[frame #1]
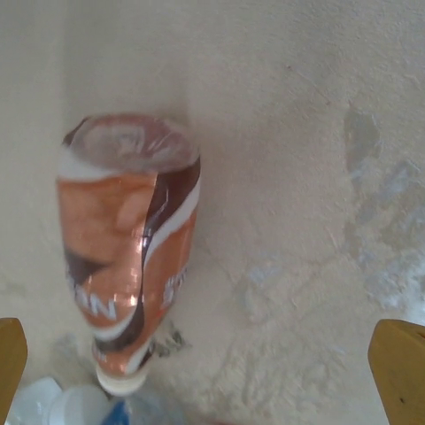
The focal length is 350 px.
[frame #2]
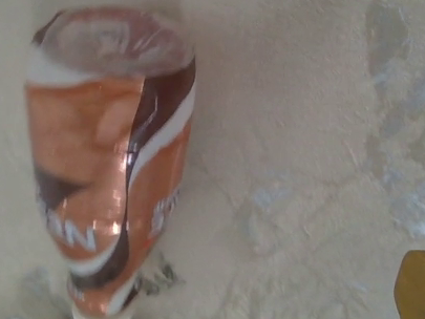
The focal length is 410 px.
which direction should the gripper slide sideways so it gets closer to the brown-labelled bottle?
Left
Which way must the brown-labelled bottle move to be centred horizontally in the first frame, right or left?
Right
